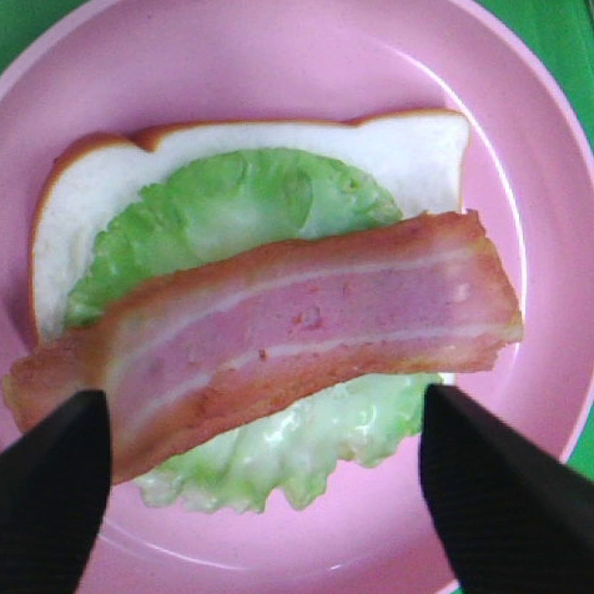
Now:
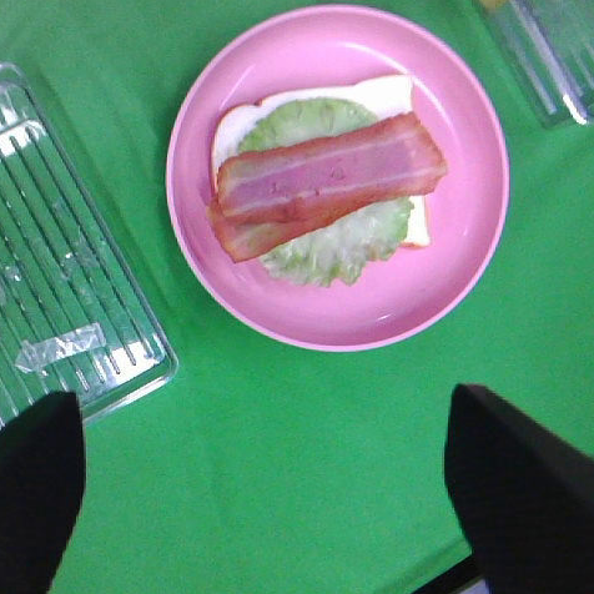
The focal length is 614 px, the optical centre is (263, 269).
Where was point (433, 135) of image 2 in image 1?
[482, 229]
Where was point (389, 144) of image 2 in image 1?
[418, 267]
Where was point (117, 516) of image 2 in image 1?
out of view
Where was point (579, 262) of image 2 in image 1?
out of view
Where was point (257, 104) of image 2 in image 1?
[147, 146]
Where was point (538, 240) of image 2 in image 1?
out of view
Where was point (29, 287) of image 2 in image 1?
out of view
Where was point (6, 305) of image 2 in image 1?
out of view
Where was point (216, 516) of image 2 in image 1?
out of view
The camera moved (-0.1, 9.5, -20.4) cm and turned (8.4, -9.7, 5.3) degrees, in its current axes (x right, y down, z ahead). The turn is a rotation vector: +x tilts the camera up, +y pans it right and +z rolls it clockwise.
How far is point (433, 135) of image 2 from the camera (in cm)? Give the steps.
Same point in image 1: (482, 229)
Lens distortion: small
Corrected for the turn = (482, 229) rotated by (-8.4, 9.7, -5.3) degrees = (607, 293)
Shift in x = 607 - 433 = 174 px
Pixels from centre = 607 - 263 = 344 px
Depth = (focal length * move right - pixels from centre * move ahead) / shift = (614 * (-0.1) - 344 * (-20.4)) / 174 = (-61.4 - (-7017.6)) / 174 = 6956.2 / 174 = 40.0 cm
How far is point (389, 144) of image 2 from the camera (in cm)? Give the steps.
Same point in image 1: (418, 267)
Lens distortion: small
Corrected for the turn = (418, 267) rotated by (-8.4, 9.7, -5.3) degrees = (540, 340)
Shift in y = 340 - 144 = 196 px
Pixels from centre = 340 - 269 = 71 px
Depth = (focal length * move down - pixels from centre * move ahead) / shift = (614 * 9.5 - 71 * (-20.4)) / 196 = (5833 - (-1448.4)) / 196 = 7281.4 / 196 = 37.1 cm
